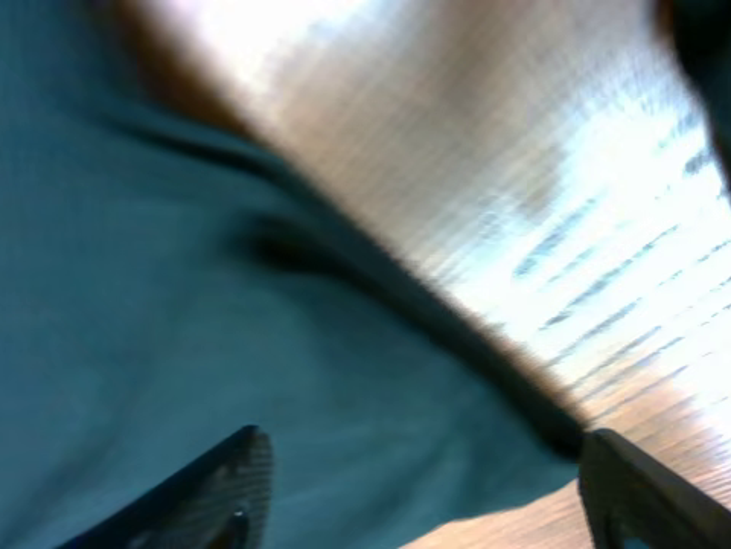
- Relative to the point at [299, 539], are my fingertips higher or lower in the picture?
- higher
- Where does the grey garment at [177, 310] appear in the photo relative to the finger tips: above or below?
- above
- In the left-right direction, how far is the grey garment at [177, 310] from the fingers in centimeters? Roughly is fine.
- 7 cm to the left
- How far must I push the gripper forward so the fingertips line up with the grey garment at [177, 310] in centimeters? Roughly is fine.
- 5 cm
